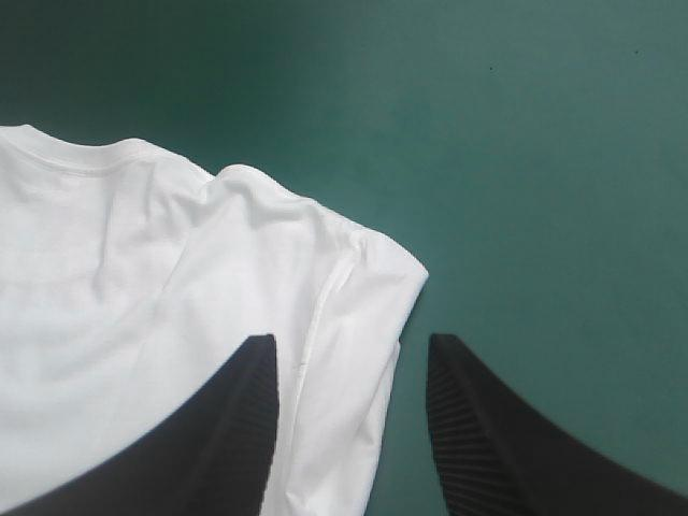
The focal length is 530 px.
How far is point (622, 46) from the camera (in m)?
0.520
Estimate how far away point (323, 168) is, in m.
0.444
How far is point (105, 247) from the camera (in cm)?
37.6
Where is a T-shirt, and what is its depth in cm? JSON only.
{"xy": [146, 263], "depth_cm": 36.9}
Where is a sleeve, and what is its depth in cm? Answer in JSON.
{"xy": [373, 285], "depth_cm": 35.8}
